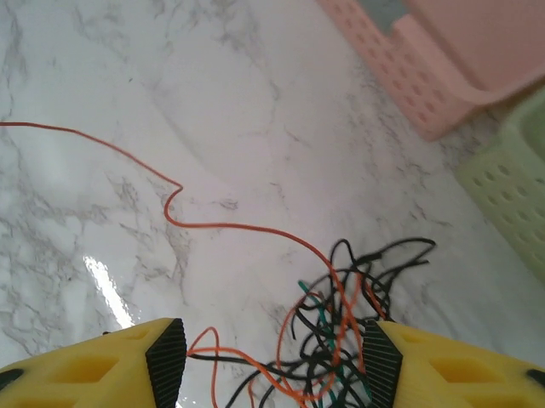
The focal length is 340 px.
What's the distance from my viewpoint to the spot at (x=170, y=83)? No need to be exact.
=> 11 inches
How far away does the spot at (x=257, y=304) sit from the point where this was shot? No need to be exact.
=> 9 inches
Out of the spot at (x=515, y=365) and the spot at (x=313, y=131), which is closer in?
=> the spot at (x=515, y=365)
What's the distance to the spot at (x=220, y=218) from the camera position? No need to be exact.
=> 10 inches
